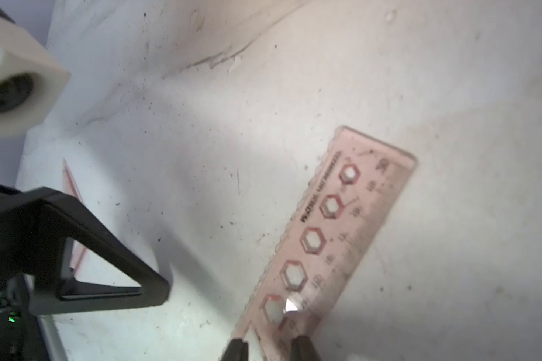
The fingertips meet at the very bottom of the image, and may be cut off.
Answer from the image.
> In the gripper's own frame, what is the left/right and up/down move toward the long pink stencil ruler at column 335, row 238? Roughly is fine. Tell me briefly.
Adjust 26 millimeters to the right and 35 millimeters up.
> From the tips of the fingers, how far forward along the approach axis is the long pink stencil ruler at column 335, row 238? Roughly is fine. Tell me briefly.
19 millimeters ahead.
